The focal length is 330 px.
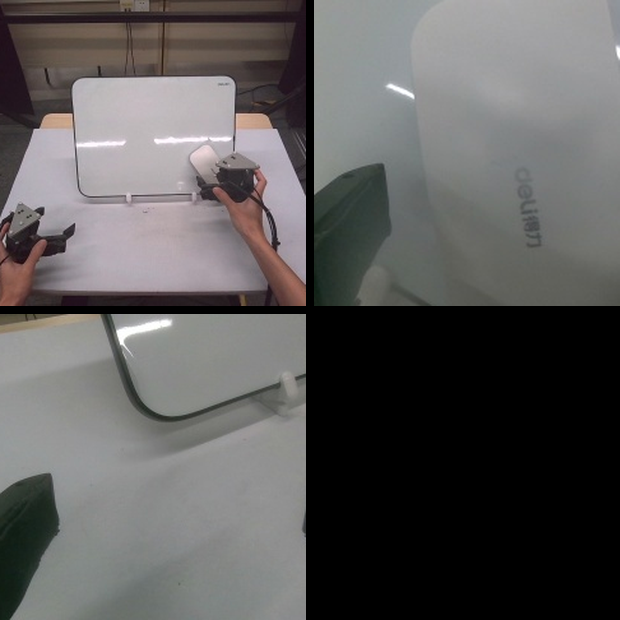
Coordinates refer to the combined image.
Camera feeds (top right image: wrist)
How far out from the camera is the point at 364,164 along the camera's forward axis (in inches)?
5.46

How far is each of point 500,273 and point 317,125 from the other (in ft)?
0.32

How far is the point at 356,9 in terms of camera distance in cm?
14.1

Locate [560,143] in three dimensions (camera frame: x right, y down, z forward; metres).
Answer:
(0.029, -0.003, 0.099)

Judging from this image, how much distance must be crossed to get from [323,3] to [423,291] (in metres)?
0.13

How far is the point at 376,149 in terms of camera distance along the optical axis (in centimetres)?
13.7

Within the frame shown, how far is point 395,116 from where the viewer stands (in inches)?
5.29

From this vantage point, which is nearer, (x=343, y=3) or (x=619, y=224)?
(x=619, y=224)

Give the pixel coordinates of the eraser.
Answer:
[525,162]

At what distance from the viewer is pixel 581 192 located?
97mm

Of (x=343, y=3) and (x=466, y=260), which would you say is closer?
(x=466, y=260)

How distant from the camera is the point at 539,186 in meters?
0.10

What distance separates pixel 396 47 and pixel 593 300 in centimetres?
11.6

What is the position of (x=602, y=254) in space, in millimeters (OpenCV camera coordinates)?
(41, 31, 94)

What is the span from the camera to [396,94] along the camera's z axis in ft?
0.44

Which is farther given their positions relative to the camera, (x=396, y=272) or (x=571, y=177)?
(x=396, y=272)

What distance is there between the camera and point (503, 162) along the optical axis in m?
0.10
